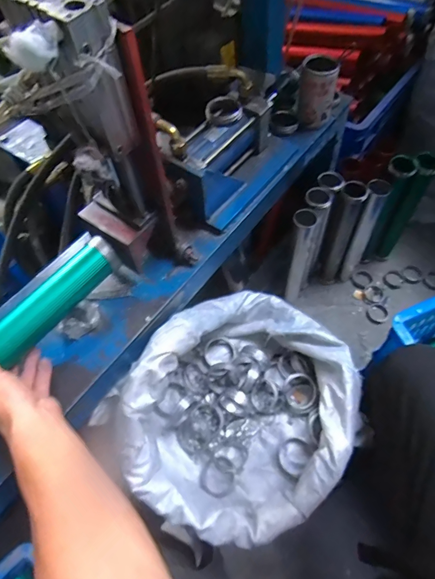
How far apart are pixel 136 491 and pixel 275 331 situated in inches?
12.92

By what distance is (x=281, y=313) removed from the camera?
0.686 metres

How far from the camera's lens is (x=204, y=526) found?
0.514 metres

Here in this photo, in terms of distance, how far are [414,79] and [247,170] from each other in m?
0.603

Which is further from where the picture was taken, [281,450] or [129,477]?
[281,450]

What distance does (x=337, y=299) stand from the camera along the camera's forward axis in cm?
108.3

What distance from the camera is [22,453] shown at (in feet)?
1.177

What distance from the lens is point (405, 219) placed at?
101.3cm

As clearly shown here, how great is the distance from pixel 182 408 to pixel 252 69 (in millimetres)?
656

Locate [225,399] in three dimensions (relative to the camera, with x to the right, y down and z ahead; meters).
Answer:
(0.015, 0.191, 0.654)

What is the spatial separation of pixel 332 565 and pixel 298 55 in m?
1.134

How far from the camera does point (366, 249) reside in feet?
3.581

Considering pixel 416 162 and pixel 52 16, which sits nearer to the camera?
pixel 52 16

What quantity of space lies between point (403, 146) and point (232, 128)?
71.3cm

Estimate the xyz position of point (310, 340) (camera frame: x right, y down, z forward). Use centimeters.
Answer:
(16.3, 9.0, 65.1)

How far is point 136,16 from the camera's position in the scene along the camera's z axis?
692 millimetres

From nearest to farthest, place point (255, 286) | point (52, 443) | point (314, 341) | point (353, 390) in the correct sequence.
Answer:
point (52, 443) < point (353, 390) < point (314, 341) < point (255, 286)

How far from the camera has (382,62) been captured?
961 mm

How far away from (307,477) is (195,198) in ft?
1.469

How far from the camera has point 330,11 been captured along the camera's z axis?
891 millimetres

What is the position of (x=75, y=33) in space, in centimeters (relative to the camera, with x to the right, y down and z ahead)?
(-11.2, -20.4, 30.6)

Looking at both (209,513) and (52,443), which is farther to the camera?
(209,513)

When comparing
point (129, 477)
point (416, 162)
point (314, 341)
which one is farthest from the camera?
point (416, 162)
